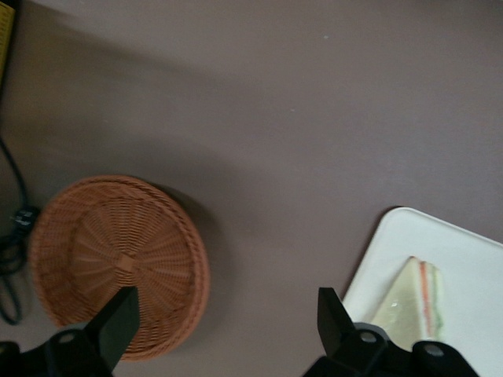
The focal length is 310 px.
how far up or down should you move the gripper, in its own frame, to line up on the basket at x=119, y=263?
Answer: down 12.0 centimeters
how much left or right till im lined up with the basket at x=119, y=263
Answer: left 20.8 centimeters
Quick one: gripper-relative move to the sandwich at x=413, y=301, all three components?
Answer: right 23.1 centimeters; down 13.7 centimeters; forward 22.9 centimeters
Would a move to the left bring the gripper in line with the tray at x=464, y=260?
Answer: no
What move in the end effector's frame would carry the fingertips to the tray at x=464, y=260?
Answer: right 32.4 centimeters; down 9.4 centimeters; forward 26.9 centimeters
